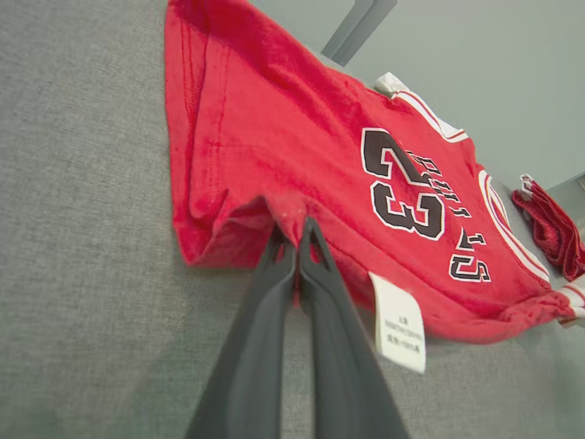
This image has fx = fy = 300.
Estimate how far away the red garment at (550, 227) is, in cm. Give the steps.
True size ≈ 5.5 cm
Edge pixels: (534, 241), (567, 215)
Size in pixels = √((567 - 534)² + (241 - 215)²) = 42 px
Depth = focal length · true size / size in pixels = 300 · 5.5 / 42 = 39.3 cm
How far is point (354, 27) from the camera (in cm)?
62.1
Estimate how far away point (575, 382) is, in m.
0.305
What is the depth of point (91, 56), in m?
0.169
